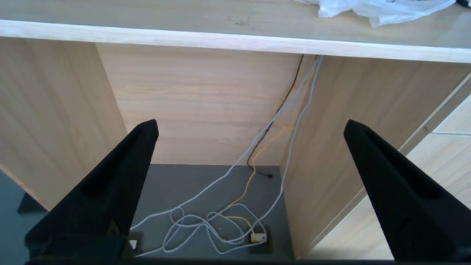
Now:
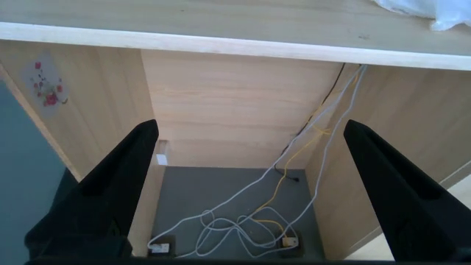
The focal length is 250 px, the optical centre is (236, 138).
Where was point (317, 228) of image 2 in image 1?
[287, 224]
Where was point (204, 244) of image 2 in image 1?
[172, 240]
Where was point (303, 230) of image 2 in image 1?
[273, 226]
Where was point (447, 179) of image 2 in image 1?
hidden
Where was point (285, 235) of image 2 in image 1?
[252, 231]
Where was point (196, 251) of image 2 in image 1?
[163, 247]
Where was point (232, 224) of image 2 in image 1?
[201, 221]
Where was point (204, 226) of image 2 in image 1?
[173, 222]
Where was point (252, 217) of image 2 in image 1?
[221, 213]
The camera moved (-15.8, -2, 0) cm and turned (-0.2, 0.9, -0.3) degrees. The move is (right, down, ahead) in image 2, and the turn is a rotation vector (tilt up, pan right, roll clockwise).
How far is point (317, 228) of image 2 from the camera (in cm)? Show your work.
Match in image 1: (287, 224)
Lens distortion: small
Corrected for the turn = (287, 224) rotated by (0.2, -0.9, 0.3) degrees = (282, 223)
Parallax in x = 282 - 317 = -35 px
Pixels from centre = 282 - 236 = 46 px
Depth = (focal length * move right - pixels from centre * move ahead) / parallax = (250 * (-15.8) - 46 * 0) / (-35) = (-3950 - 0) / (-35) = -3950 / (-35) = 112.9 cm
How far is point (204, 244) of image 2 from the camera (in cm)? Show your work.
Match in image 1: (172, 240)
Lens distortion: small
Corrected for the turn = (172, 240) rotated by (0.2, -0.9, 0.3) degrees = (167, 239)
Parallax in x = 167 - 204 = -37 px
Pixels from centre = 167 - 236 = -69 px
Depth = (focal length * move right - pixels from centre * move ahead) / parallax = (250 * (-15.8) - (-69) * 0) / (-37) = (-3950 - 0) / (-37) = -3950 / (-37) = 106.8 cm
